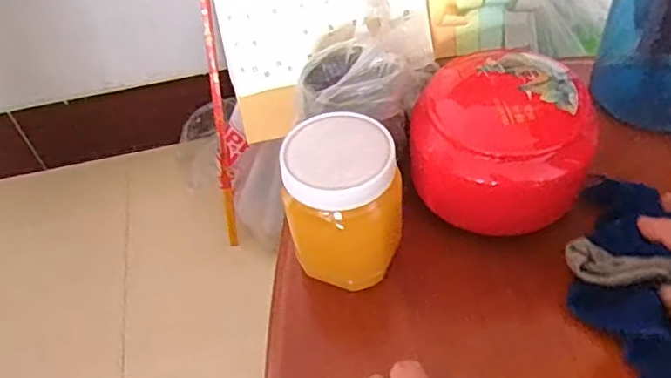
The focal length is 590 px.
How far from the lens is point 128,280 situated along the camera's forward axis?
0.957 meters

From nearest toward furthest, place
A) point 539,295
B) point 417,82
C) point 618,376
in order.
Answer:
point 618,376, point 539,295, point 417,82

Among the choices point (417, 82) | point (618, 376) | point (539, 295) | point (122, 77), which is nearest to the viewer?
point (618, 376)

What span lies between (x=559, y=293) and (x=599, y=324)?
1.31 inches

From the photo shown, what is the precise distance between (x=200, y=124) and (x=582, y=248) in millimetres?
838

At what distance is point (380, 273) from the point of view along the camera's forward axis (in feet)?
1.346

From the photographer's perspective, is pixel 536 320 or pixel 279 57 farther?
pixel 279 57

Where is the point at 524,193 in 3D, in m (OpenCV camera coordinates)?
(0.133, 0.003, 0.416)

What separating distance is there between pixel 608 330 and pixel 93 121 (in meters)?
0.980

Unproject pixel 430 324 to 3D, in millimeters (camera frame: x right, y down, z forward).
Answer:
(65, 93, 406)

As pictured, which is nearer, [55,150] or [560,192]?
[560,192]

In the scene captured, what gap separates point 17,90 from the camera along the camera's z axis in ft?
3.286

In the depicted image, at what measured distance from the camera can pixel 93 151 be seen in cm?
114.6

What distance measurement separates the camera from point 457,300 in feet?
1.360

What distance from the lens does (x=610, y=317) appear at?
1.236 feet

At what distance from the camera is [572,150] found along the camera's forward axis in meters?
0.413

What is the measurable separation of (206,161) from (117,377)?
14.28 inches

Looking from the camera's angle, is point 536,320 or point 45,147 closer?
point 536,320

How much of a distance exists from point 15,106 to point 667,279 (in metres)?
1.004

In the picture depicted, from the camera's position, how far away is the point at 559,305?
1.301 feet

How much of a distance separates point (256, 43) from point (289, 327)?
226mm

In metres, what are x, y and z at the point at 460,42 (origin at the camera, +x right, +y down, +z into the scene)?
(0.105, -0.123, 0.495)

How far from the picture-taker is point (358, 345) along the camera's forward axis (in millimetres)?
400
